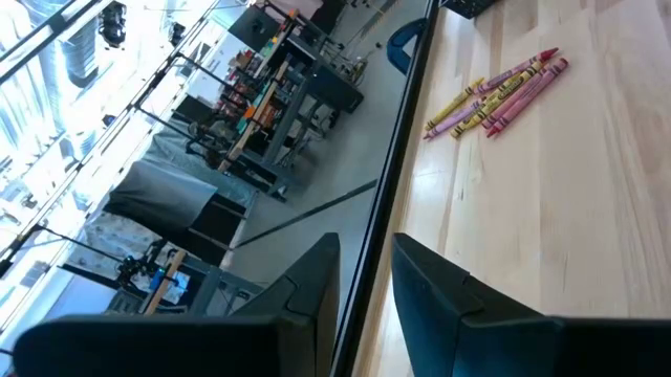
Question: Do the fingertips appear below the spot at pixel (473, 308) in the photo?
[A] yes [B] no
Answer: [B]

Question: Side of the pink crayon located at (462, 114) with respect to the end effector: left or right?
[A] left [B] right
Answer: [B]

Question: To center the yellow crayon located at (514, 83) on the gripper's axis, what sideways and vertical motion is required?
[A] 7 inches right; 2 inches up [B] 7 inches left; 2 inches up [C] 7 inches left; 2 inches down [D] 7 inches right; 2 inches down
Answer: [A]

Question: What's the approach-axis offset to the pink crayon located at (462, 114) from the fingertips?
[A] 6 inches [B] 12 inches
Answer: [B]

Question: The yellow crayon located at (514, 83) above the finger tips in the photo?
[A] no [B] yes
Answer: [B]

